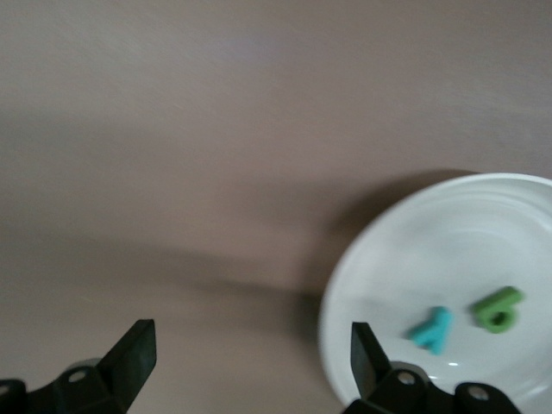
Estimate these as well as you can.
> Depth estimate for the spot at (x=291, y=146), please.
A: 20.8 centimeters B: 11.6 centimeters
A: 20.8 centimeters
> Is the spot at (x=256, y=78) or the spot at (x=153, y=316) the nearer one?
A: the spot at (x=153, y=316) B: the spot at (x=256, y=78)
B: the spot at (x=256, y=78)
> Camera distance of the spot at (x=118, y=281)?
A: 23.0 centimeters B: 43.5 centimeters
A: 23.0 centimeters
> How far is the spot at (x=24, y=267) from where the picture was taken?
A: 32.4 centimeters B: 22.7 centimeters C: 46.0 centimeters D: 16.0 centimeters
B: 22.7 centimeters
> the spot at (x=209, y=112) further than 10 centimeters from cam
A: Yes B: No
A: Yes
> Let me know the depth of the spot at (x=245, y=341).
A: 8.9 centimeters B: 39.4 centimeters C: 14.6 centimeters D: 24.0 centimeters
D: 24.0 centimeters
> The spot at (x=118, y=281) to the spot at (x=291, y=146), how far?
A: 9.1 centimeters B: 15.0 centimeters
B: 15.0 centimeters
